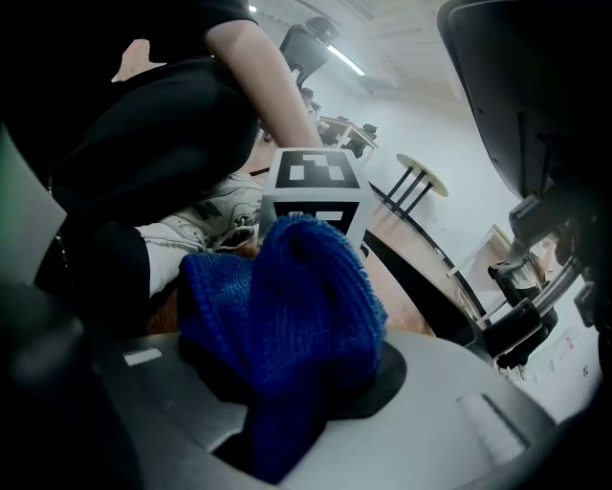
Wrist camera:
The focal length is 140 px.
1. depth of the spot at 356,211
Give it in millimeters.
86 mm
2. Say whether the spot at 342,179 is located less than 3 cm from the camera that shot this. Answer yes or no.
No
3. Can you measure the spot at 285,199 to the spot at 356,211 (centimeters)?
4.4 cm
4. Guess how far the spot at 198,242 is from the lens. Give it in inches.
5.6 in
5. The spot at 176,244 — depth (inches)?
4.6 in
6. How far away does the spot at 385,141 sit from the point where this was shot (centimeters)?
231.8 cm
